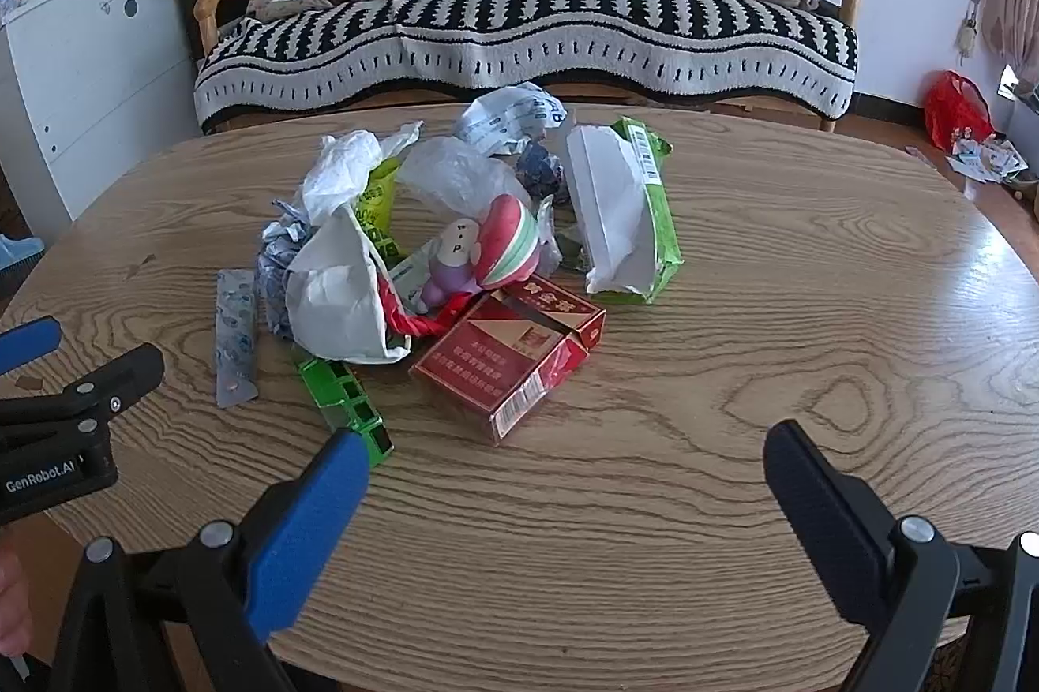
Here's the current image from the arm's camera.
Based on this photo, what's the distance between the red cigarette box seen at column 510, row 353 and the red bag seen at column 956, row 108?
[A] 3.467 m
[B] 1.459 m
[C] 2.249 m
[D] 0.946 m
C
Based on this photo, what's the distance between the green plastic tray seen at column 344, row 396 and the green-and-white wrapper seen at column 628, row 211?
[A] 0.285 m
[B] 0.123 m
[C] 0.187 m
C
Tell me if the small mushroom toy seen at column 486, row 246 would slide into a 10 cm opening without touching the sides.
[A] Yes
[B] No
A
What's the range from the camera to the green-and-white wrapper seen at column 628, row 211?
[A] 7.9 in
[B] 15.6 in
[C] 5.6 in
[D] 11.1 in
D
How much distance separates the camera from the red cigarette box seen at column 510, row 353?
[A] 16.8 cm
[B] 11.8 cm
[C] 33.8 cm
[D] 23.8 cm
D
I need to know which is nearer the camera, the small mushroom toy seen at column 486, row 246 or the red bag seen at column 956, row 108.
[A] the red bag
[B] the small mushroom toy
B
